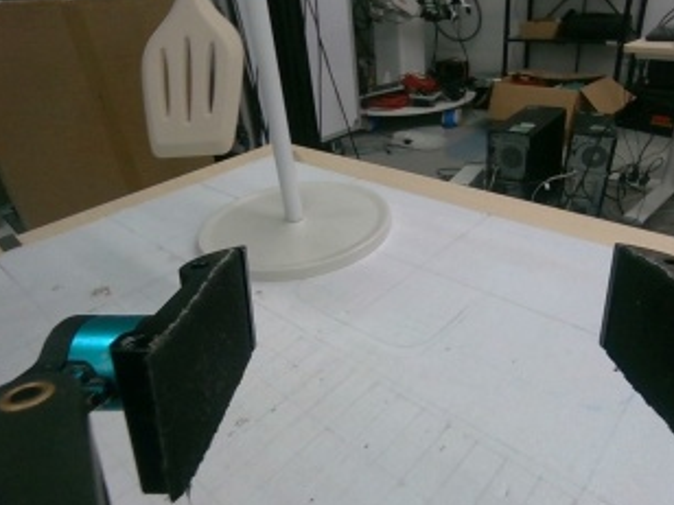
**Is the point at x=541, y=361 more distant from the camera than 42 centimeters?**
no

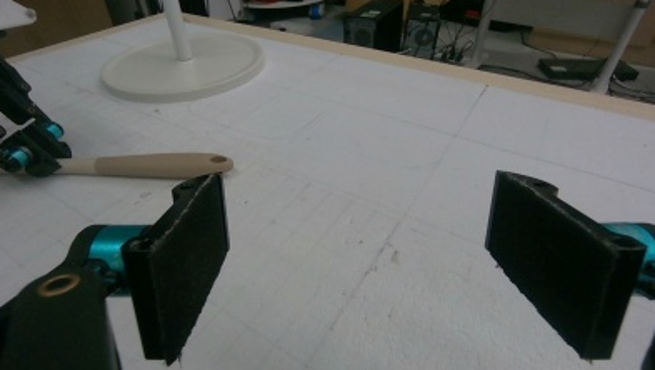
**Is the point at x=89, y=19 more distant from the camera than 300 centimeters?**
no

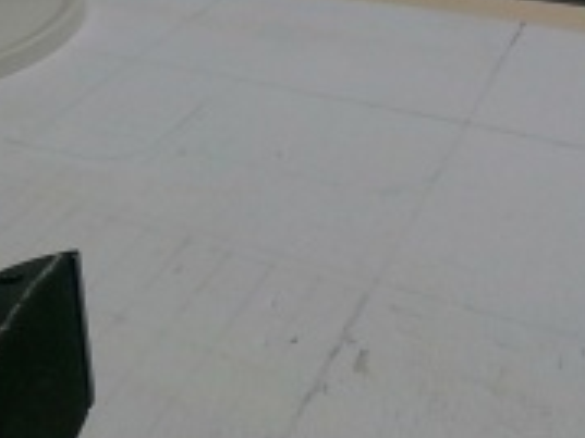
**Is the point at x=439, y=230 more distant from the camera than 20 centimeters?**
yes

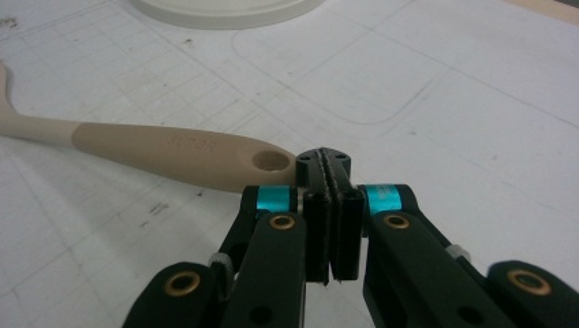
**Is the point at x=71, y=149 more distant from the camera than 8 centimeters?**
yes

